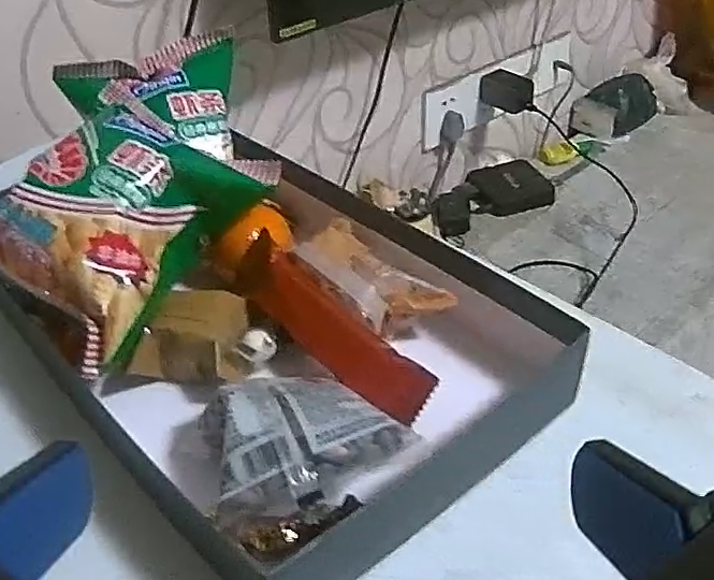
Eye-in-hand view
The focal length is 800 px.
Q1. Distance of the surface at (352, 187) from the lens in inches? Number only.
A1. 39.3

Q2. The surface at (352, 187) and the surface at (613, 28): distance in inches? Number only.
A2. 24.6

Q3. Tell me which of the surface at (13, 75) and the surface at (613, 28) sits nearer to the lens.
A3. surface at (13, 75)

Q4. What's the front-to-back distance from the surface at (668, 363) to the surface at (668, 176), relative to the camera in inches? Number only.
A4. 32.2

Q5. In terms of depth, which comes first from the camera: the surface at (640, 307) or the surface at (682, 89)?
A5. surface at (640, 307)

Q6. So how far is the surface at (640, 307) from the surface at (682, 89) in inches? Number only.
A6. 22.8

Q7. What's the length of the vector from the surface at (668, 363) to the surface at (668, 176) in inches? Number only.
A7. 35.8

